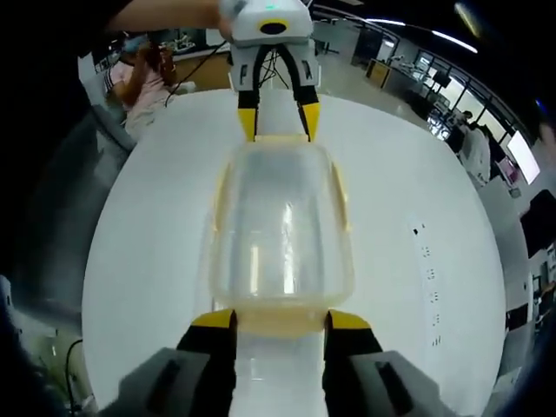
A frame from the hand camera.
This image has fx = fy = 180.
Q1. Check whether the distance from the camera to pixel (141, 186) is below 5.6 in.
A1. Nope

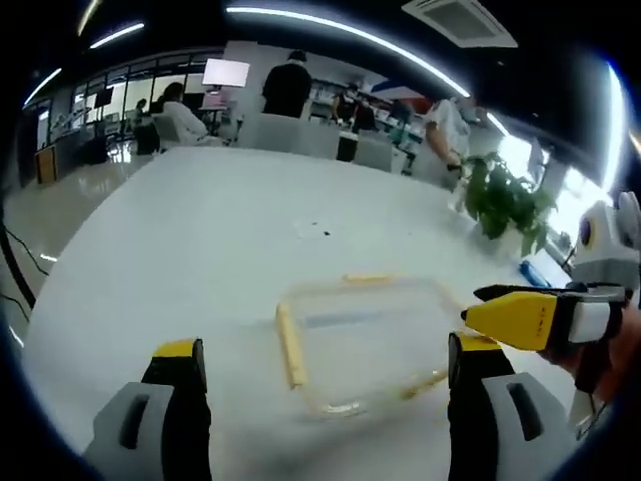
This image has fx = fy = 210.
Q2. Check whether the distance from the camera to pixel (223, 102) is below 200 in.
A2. Yep

